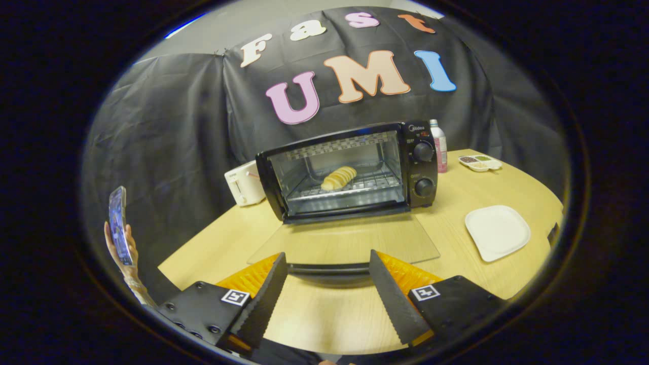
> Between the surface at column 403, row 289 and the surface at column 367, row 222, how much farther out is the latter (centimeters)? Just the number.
25
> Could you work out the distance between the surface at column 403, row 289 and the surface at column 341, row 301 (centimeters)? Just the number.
14
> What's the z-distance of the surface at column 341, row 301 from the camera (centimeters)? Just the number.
17
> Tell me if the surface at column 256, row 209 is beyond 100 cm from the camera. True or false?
false
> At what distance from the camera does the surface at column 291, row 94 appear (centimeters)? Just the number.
72
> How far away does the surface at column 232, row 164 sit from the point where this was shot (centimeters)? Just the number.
92
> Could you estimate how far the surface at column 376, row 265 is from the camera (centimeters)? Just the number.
12
